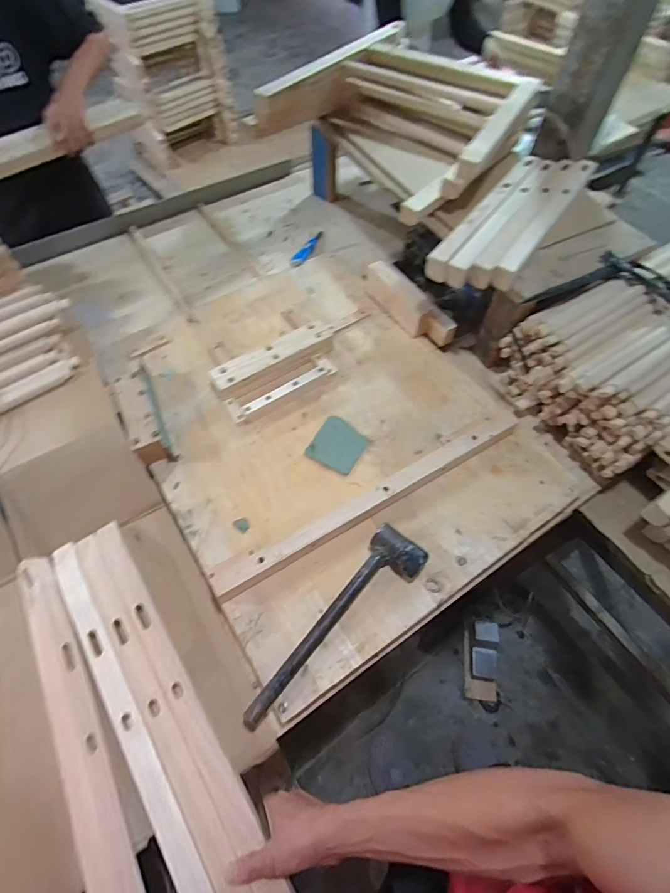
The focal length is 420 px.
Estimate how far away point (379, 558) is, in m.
0.58
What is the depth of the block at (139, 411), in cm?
77.4
